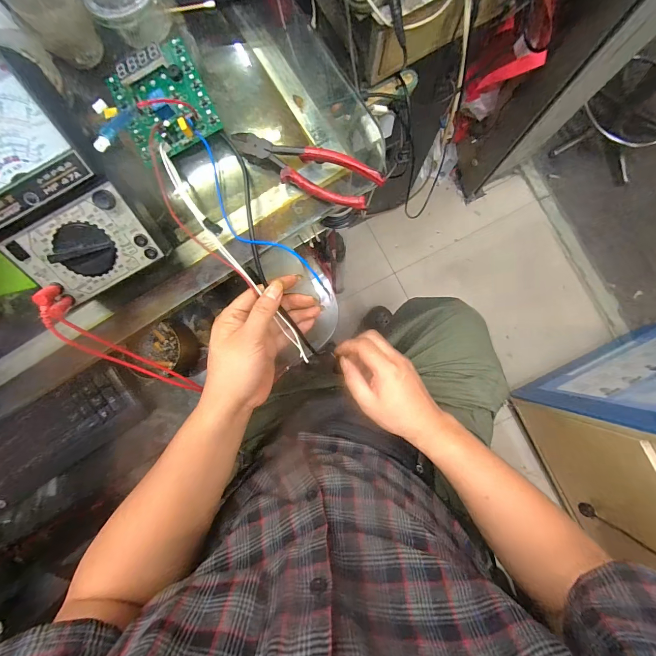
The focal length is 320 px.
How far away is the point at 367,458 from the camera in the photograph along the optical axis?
411mm

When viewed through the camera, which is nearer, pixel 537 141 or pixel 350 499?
pixel 350 499

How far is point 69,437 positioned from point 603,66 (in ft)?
4.13

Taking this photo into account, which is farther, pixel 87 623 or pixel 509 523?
pixel 509 523

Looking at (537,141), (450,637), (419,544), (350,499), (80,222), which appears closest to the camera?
(450,637)

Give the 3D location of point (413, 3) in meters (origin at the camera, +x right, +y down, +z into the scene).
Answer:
(0.104, -0.394, 0.392)

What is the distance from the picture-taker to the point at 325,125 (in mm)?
499

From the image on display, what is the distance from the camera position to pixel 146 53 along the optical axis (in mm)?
329

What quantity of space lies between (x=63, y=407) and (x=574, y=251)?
1.48 meters

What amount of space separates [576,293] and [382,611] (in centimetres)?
127.7

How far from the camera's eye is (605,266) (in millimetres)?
1339

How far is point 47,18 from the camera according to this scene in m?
0.32

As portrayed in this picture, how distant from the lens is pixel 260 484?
385 millimetres

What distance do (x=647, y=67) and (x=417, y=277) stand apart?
113.9 cm

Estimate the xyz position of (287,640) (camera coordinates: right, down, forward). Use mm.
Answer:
(-26, 203, 209)

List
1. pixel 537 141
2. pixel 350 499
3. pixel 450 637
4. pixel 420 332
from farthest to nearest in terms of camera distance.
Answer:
1. pixel 537 141
2. pixel 420 332
3. pixel 350 499
4. pixel 450 637

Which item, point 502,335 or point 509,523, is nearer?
point 509,523

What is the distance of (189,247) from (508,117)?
0.94m

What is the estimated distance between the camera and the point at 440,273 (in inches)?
44.87

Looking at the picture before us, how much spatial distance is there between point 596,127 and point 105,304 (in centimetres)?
175.7

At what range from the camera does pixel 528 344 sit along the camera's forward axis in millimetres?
1094

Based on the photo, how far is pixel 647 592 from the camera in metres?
0.25

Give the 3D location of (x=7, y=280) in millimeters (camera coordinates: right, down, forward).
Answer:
(-364, -54, 366)
